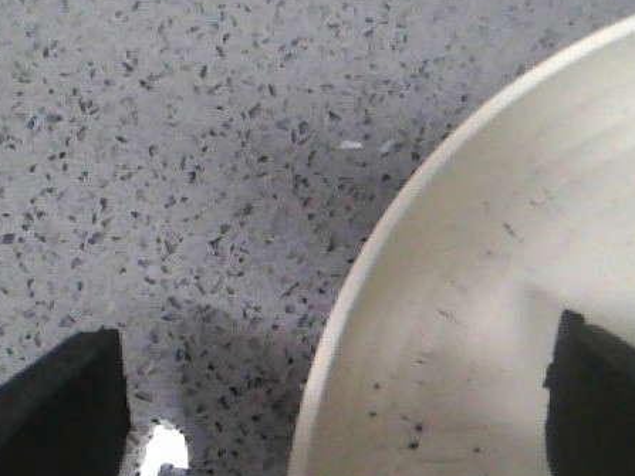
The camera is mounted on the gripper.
What depth would a depth sensor at the camera report for the plate at [489, 371]? Reply in plain English.
=> As far as I can tell, the plate at [489, 371] is 0.143 m from the camera.
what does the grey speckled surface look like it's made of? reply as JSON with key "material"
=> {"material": "speckled stone or a stone-like composite"}
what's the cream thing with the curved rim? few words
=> a round plate or shallow bowl
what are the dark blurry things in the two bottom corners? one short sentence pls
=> They look like the gripper's fingers.
Give me the depth of the spot at pixel [142, 365]. Reply in plain English.
=> The spot at pixel [142, 365] is at a depth of 0.152 m.
